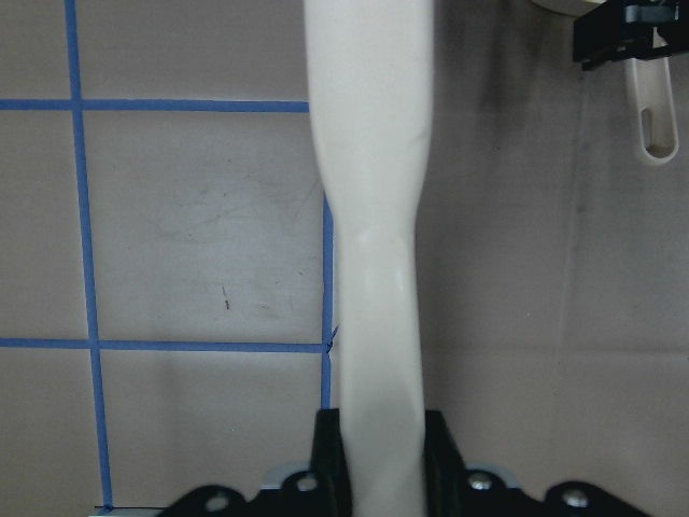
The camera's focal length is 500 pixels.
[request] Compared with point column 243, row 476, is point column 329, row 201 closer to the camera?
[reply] Yes.
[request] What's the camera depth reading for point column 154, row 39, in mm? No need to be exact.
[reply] 465 mm.
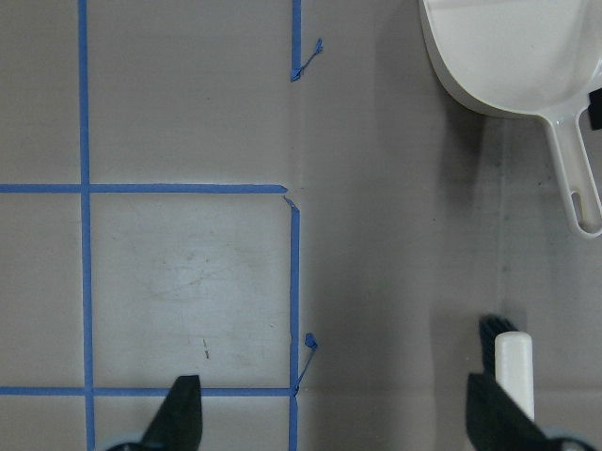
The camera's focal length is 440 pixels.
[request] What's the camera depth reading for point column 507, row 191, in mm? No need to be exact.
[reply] 506 mm.
